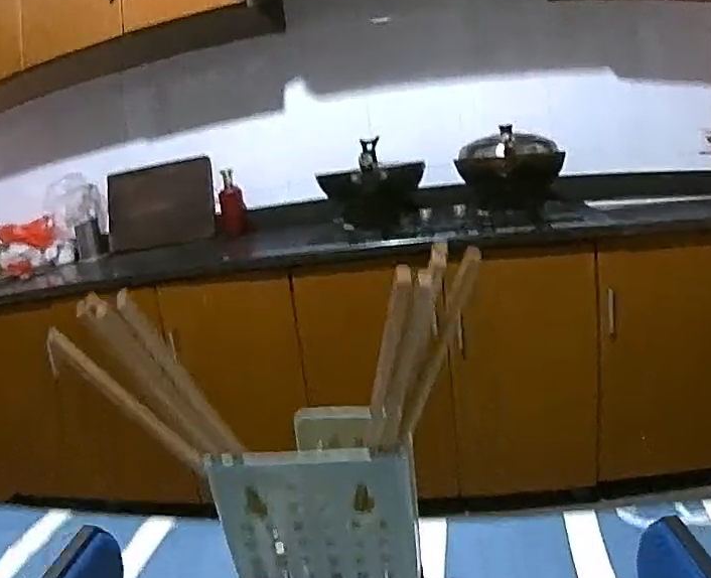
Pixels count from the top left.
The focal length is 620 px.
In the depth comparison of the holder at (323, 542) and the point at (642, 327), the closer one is the holder at (323, 542).
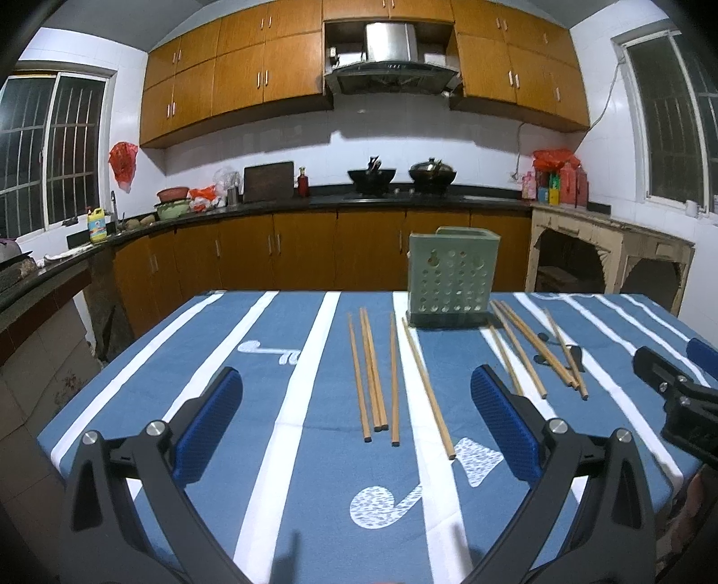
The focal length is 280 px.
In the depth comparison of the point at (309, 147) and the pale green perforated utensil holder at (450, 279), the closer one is the pale green perforated utensil holder at (450, 279).
